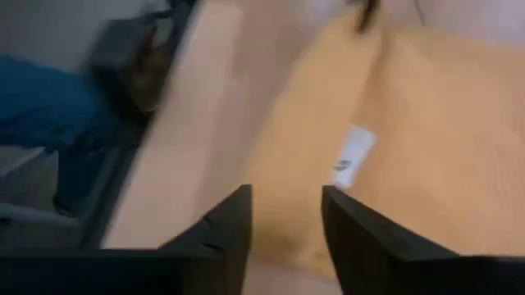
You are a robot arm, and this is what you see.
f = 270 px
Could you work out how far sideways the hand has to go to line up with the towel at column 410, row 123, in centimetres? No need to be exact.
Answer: Right by 10 centimetres.
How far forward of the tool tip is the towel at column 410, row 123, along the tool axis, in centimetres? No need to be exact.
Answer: 9 centimetres.
